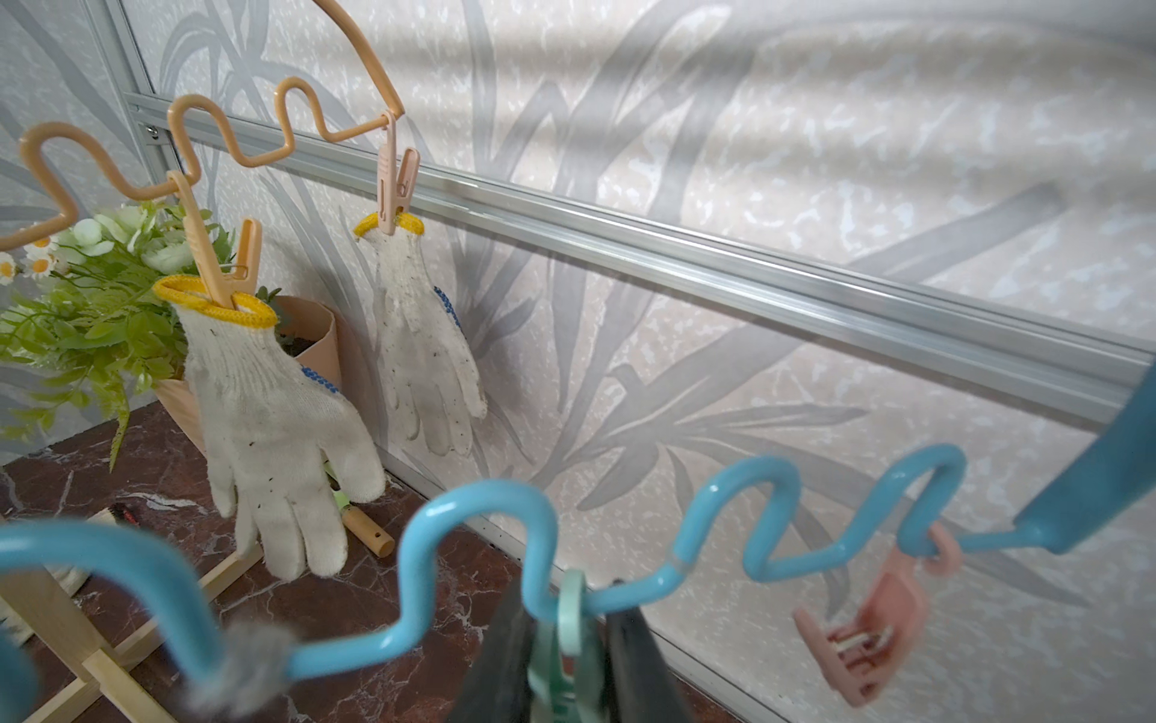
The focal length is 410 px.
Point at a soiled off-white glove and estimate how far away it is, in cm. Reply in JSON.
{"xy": [279, 423], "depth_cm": 26.5}
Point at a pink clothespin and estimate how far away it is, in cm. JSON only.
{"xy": [395, 182], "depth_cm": 30.0}
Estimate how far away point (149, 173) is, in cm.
60.3
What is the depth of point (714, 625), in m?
0.415
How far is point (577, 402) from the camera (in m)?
0.396
